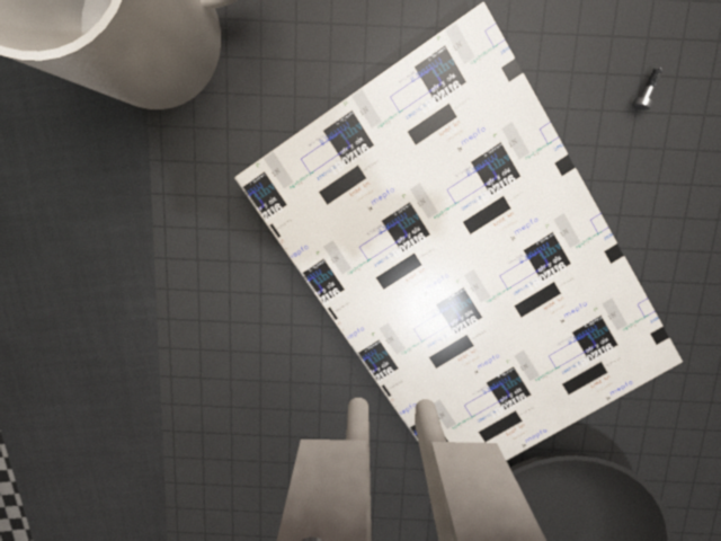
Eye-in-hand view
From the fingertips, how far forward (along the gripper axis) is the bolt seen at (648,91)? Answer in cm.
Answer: 13.7 centimeters
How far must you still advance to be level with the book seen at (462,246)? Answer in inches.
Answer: 4.6 inches
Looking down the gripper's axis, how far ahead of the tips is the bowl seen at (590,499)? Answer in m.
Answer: 0.131 meters
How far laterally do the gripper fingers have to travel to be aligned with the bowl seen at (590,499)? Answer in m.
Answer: right 0.150 meters
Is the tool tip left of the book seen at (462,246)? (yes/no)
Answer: yes
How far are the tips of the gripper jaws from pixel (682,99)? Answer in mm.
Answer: 257 millimeters
